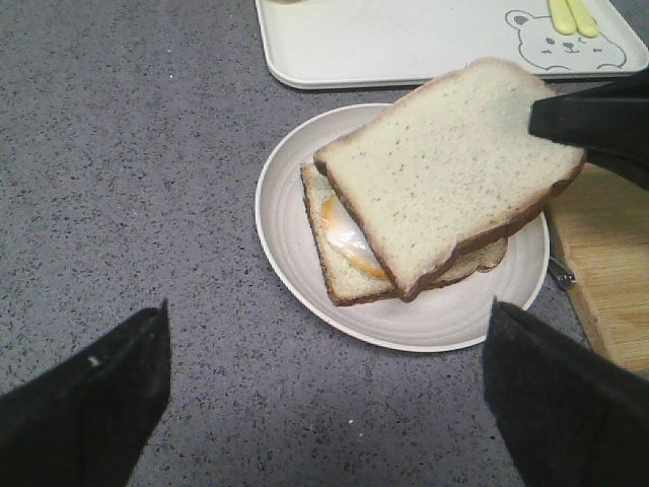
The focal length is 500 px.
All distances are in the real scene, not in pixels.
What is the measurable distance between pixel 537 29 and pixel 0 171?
491 mm

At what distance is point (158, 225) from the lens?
33.4cm

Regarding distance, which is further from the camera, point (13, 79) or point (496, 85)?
point (13, 79)

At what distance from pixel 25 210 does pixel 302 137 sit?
191mm

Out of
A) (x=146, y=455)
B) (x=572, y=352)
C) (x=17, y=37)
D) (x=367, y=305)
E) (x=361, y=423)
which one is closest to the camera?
(x=572, y=352)

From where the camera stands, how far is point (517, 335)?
0.300 feet

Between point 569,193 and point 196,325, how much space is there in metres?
0.28

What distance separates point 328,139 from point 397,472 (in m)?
0.23

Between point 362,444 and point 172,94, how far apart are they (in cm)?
29.5

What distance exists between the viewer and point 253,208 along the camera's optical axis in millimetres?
351

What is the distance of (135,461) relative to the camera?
0.295ft

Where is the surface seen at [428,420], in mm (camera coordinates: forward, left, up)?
(284, -59, -113)

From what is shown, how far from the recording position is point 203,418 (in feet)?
0.89

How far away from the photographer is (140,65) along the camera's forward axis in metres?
0.42

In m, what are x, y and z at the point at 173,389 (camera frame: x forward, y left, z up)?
(0.277, 0.084, -0.093)

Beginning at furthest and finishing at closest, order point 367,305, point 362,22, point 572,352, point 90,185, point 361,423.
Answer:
point 362,22 > point 90,185 > point 367,305 > point 361,423 > point 572,352

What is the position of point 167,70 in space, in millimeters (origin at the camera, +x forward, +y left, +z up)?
(416, 131, 125)

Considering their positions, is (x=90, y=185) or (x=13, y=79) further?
(x=13, y=79)

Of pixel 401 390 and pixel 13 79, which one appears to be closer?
pixel 401 390

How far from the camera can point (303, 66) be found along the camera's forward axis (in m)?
0.44

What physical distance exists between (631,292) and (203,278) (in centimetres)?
28.1

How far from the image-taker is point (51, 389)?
0.07 m

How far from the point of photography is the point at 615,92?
0.872 feet
